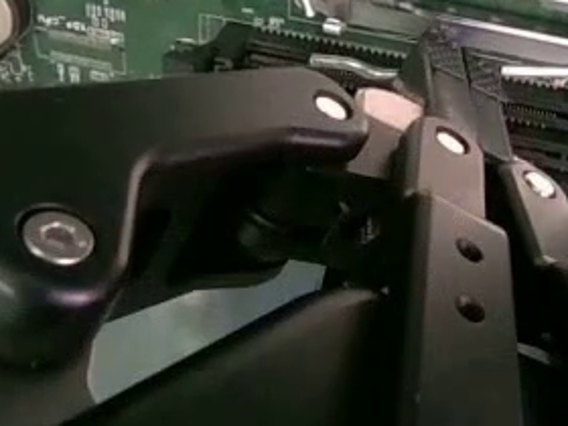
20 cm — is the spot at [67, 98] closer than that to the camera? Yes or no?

Yes.

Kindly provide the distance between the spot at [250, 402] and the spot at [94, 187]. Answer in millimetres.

26

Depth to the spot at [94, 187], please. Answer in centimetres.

8.1

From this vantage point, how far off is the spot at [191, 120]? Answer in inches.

3.7

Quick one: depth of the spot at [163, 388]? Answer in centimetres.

7.1

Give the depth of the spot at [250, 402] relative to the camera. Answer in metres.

0.073

